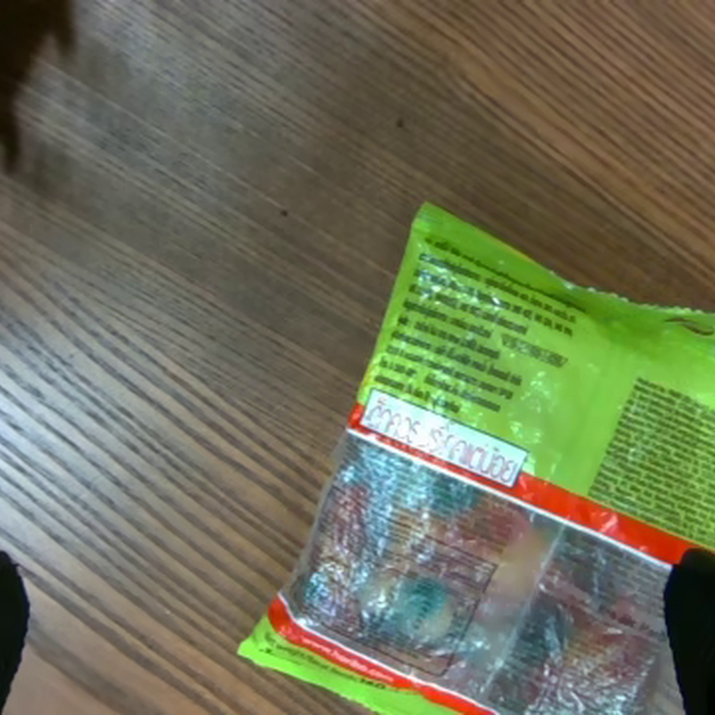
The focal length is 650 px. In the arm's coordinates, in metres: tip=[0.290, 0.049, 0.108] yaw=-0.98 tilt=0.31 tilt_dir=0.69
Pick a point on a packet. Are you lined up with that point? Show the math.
Packet: at (582, 426)
Spot straight below the gripper: (358, 419)
Error right in the picture: about 0.065 m
Error up in the picture: about 0.002 m
Picture right, in the arm's axes = (cos(yaw), sin(yaw)) = (cos(-0.98), sin(-0.98)) = (0.557, -0.830)
Picture up, in the arm's axes = (-sin(yaw), cos(yaw)) = (0.830, 0.557)
Move = error right * picture right + error up * picture up = 0.065 * (0.557, -0.830) + 0.002 * (0.830, 0.557) = (0.038, -0.053) m
Goal = tip + move = (0.290, 0.049) + (0.038, -0.053) = (0.328, -0.004) m
Distance to move = sqrt(0.038^2 + (-0.053)^2) = 0.065 m
Lined up (within 0.02 m)? 0.065 >= 0.02, so no
